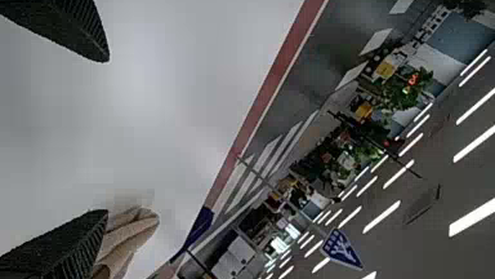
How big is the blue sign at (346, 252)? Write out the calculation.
Physical size ≈ 44.6 cm
Edge pixels: (327, 239), (361, 262)
Apparent size = √((361 - 327)² + (262 - 239)²) = 41 px
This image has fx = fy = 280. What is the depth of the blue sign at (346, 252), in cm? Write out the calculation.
Depth = focal length · physical size / apparent size = 280 · 44.6 / 41 = 304.6 cm
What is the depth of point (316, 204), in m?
10.43
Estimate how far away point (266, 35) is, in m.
0.45
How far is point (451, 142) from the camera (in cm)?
604.6
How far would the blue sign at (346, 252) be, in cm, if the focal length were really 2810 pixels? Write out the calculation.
Depth = focal length · physical size / apparent size = 2810 · 44.6 / 41 = 3056.7 cm
